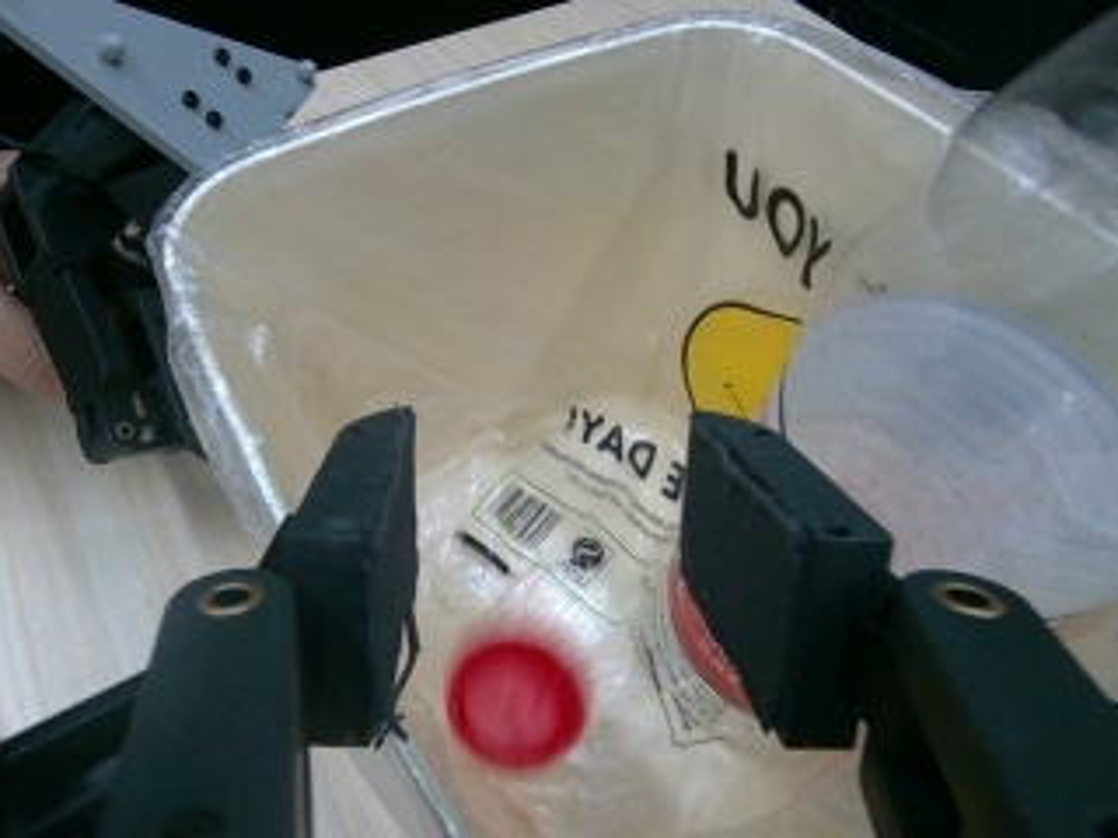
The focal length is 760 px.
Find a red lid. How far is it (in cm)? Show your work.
Pixel: (518, 707)
Endpoints: (448, 701), (585, 701)
Size in pixels = 585 - 448 = 137 px
Real size ≈ 4.0 cm
Distance from the camera = focal length × real size / size in pixels = 760 × 4.0 / 137 = 22.2 cm
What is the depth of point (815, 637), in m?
0.072
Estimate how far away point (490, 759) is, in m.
0.213
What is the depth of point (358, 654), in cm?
7.4
